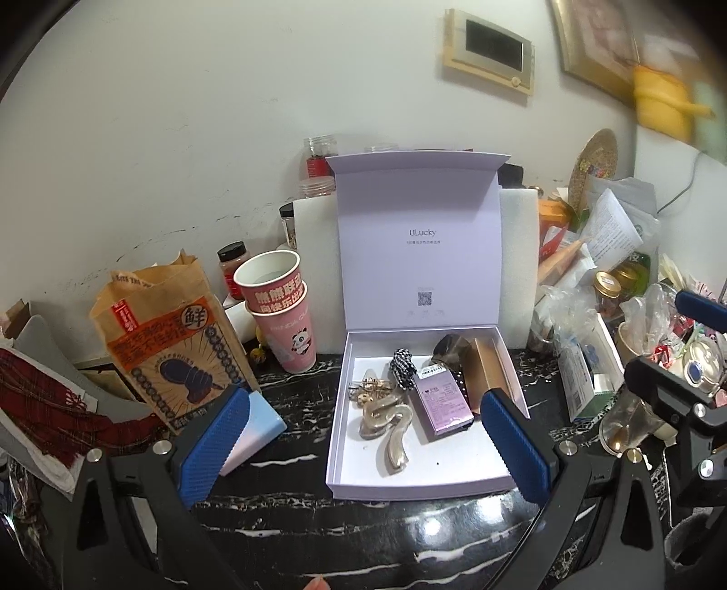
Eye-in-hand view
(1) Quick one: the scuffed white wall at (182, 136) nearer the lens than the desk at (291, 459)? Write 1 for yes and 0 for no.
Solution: 0
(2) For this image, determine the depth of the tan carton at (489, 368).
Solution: 0.33 m
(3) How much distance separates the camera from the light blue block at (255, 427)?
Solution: 0.32 m
